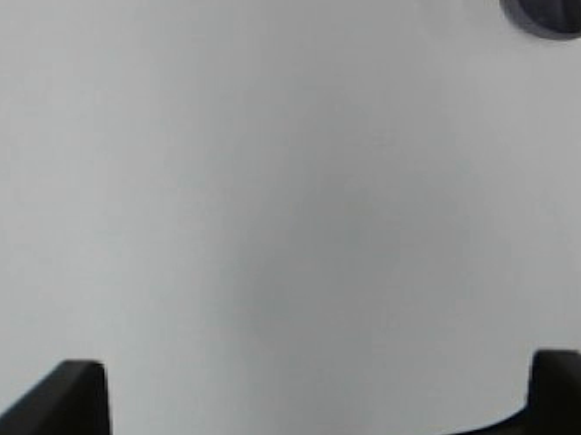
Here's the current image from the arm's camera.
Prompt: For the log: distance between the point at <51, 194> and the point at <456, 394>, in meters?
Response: 0.174 m

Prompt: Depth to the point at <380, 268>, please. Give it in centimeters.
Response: 33.3 cm

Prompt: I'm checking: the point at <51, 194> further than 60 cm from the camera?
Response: nope

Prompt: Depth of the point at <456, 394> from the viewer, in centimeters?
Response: 33.4 cm

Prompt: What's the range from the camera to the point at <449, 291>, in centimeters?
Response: 33.3 cm

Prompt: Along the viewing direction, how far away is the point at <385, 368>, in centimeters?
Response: 33.2 cm

